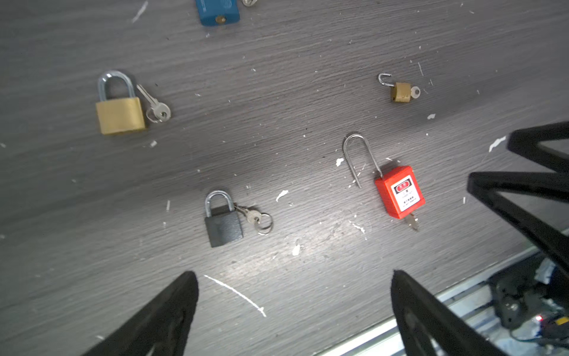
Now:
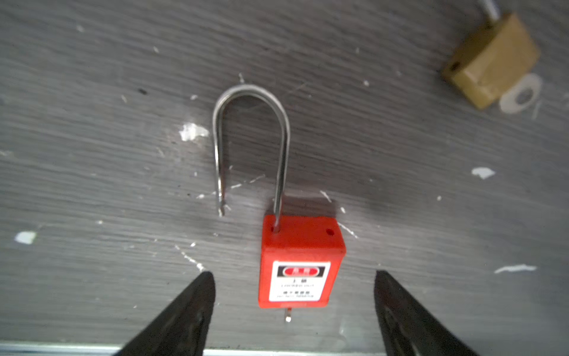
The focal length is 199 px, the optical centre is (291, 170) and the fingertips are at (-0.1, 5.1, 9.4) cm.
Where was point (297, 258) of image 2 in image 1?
[397, 179]
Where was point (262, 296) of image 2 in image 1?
[397, 210]
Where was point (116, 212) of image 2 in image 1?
[324, 213]
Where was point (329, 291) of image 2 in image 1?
[419, 190]
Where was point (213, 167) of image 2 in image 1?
[349, 170]
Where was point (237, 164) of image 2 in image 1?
[355, 164]
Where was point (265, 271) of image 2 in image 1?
[390, 193]
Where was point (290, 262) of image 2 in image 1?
[396, 183]
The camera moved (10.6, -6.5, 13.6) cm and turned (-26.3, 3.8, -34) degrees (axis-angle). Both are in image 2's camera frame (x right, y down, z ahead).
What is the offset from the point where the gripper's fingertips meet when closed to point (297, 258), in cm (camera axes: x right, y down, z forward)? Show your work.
In image 1: (397, 179)
Lens distortion: small
Without the rotation = (397, 179) rotated by (26.3, -3.8, 34) degrees = (386, 146)
Shift in y = 146 - 258 = -112 px
Pixels from centre = 146 - 170 = -24 px
Depth = (focal length * move down - pixels from centre * move ahead) / shift = (199 * (-6.5) - (-24) * 13.6) / (-112) = (-1293.5 - (-326.4)) / (-112) = -967.1 / (-112) = 8.6 cm
Right of the camera ~ 0.2 cm
Down from the camera ~ 3.5 cm
Offset = (right, down, depth) - fingertips = (0.2, 3.5, 8.6) - (-0.1, 5.1, 9.4) = (0.3, -1.6, -0.8) cm
Would closing now pinch that exact spot? maybe
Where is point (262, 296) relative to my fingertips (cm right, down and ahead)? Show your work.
In image 1: (397, 210)
Lens distortion: small
Without the rotation = (397, 210) rotated by (26.3, -3.8, 34) degrees = (365, 168)
Shift in y = 168 - 296 = -128 px
Pixels from centre = 168 - 170 = -2 px
Depth = (focal length * move down - pixels from centre * move ahead) / shift = (199 * (-6.5) - (-2) * 13.6) / (-128) = (-1293.5 - (-27.2)) / (-128) = -1266.3 / (-128) = 9.9 cm
Right of the camera ~ -1.5 cm
Down from the camera ~ 5.9 cm
Offset = (right, down, depth) - fingertips = (-1.5, 5.9, 9.9) - (-0.1, 5.1, 9.4) = (-1.4, 0.8, 0.5) cm
Would closing now pinch that exact spot? yes
